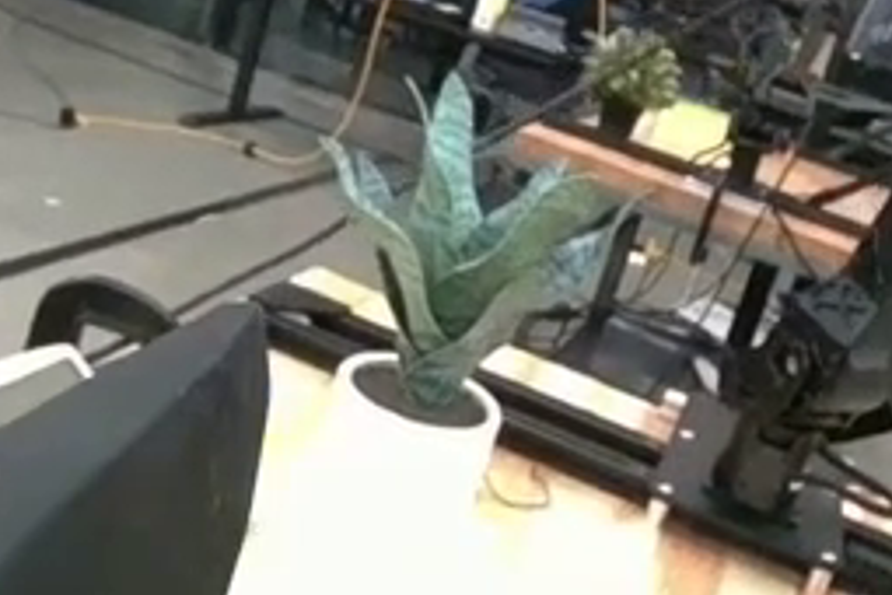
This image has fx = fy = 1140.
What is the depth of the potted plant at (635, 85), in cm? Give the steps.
Actual size ≈ 19.4 cm
Edges: (603, 40), (653, 111)
Apparent size = √((653 - 603)² + (111 - 40)²) = 87 px
Depth = focal length × actual size / apparent size = 1140 × 19.4 / 87 = 254.2 cm
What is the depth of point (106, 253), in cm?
348.0
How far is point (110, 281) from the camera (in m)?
0.74
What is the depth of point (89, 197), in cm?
394.4
